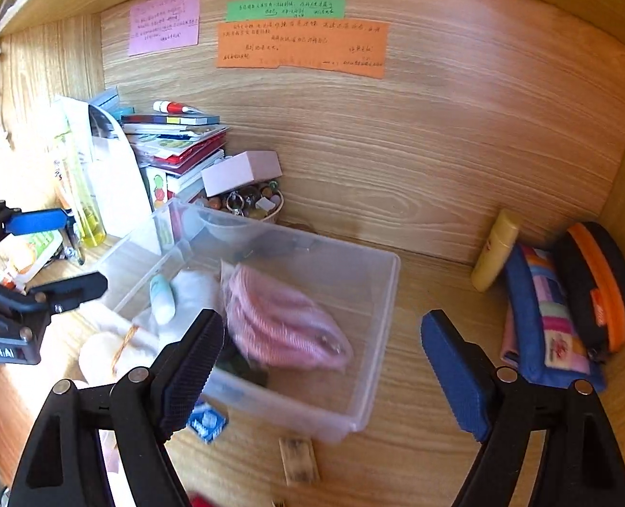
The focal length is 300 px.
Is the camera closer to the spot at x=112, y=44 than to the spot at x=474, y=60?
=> No.
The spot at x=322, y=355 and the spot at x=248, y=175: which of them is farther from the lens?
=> Farther: the spot at x=248, y=175
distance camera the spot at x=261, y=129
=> About 34.8 cm.
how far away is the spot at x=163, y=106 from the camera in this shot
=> Around 34.8 cm.
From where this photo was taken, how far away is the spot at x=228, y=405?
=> It's about 21.7 cm away.
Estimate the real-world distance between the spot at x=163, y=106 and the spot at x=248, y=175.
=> Straight line: 19.5 cm.
